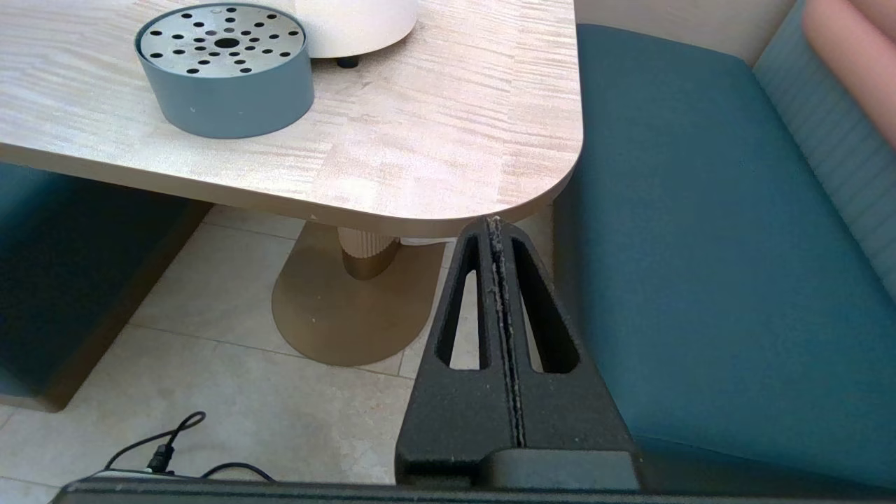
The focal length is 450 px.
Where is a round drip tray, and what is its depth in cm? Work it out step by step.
Location: (222, 51)
Opposite edges: (150, 82), (308, 57)
Size in pixels = sqrt((308 - 150)^2 + (82 - 57)^2) = 160 px
True size: about 11.1 cm
Distance from the camera = focal length * true size / size in pixels = 450 * 11.1 / 160 = 31.2 cm
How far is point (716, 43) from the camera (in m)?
1.253
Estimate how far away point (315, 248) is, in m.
1.186
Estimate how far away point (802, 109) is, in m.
1.041
